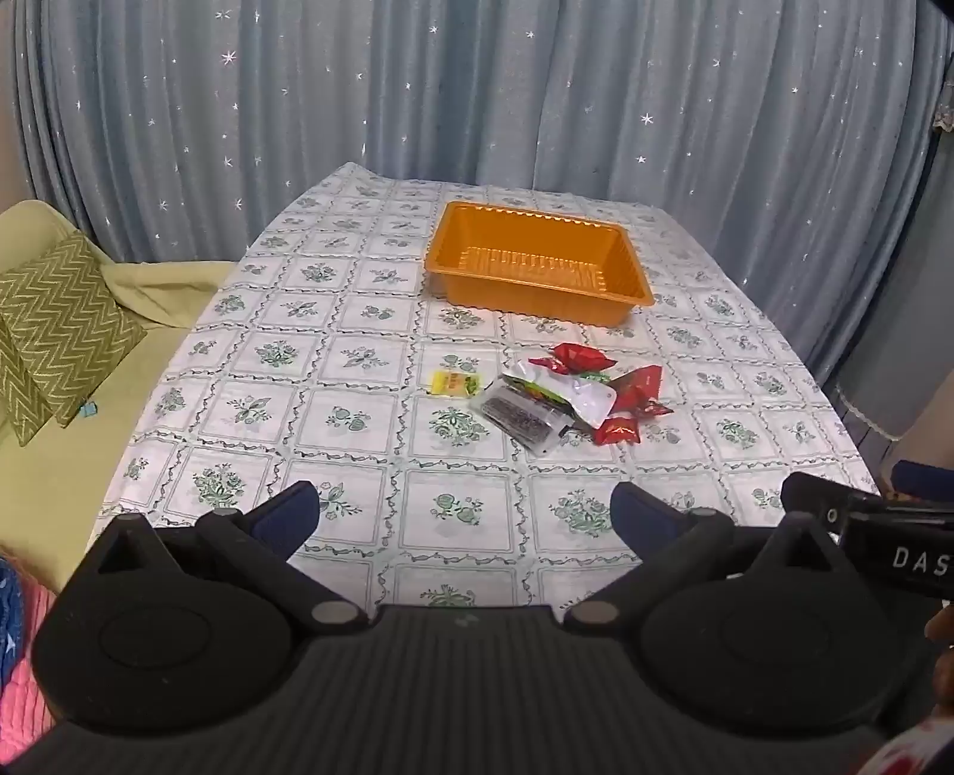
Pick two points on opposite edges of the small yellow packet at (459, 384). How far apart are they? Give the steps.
Real size ≈ 4.7 cm
Edge pixels: (432, 382), (479, 386)
Size in pixels = √((479 - 432)² + (386 - 382)²) = 47 px
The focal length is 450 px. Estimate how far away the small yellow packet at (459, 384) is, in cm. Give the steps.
Depth = focal length · real size / size in pixels = 450 · 4.7 / 47 = 45.0 cm
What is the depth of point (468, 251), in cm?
65.3
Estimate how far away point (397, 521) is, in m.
0.324
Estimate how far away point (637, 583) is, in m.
0.067
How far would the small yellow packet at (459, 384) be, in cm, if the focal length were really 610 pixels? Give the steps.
Depth = focal length · real size / size in pixels = 610 · 4.7 / 47 = 61.0 cm
